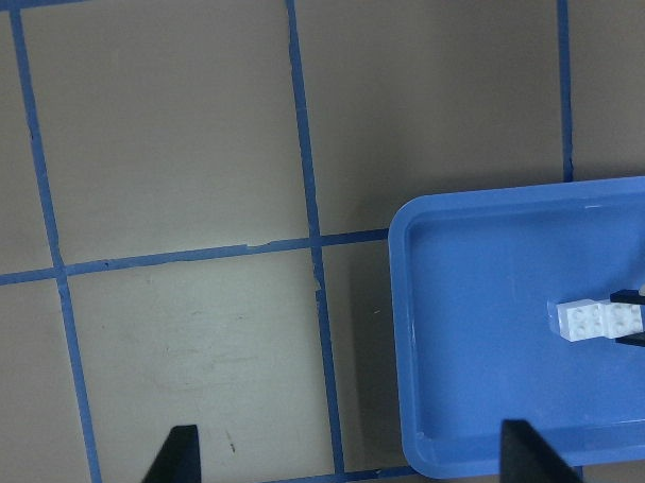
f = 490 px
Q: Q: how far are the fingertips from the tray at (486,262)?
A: 34.7 cm
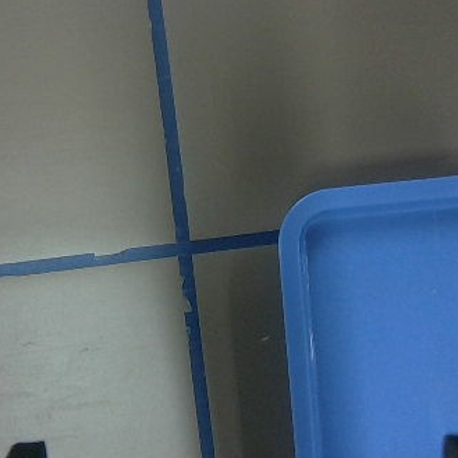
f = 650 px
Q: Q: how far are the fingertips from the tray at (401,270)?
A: 34.2 cm
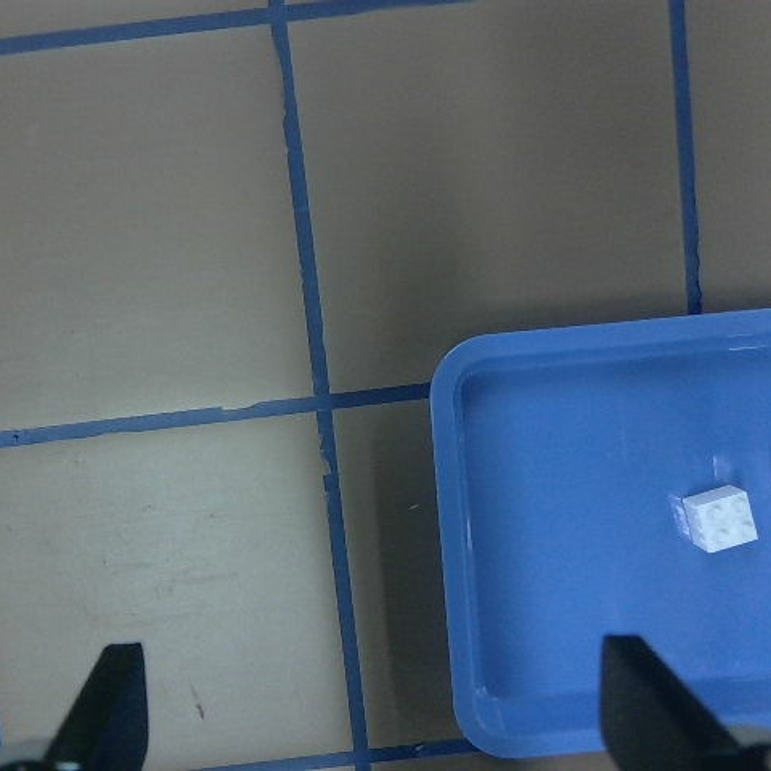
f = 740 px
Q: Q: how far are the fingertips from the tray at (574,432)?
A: 35.4 cm
